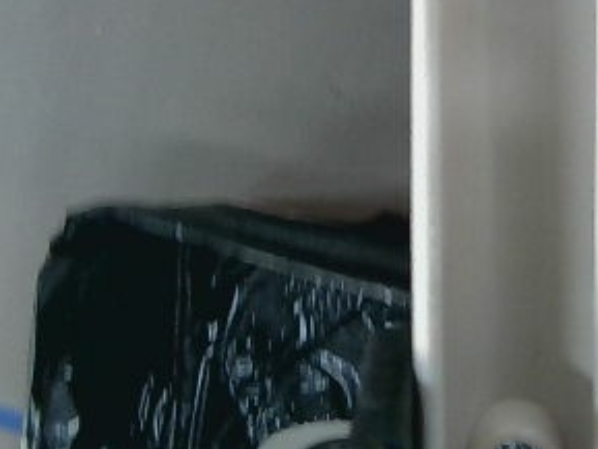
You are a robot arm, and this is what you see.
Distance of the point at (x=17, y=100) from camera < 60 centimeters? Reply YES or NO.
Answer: YES
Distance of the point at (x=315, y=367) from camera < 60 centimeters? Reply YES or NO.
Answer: YES
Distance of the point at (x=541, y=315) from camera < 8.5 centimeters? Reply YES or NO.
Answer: NO
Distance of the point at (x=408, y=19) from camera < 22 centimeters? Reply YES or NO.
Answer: NO
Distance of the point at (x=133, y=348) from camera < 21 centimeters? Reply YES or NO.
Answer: NO
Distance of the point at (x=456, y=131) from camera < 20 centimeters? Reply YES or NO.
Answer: YES
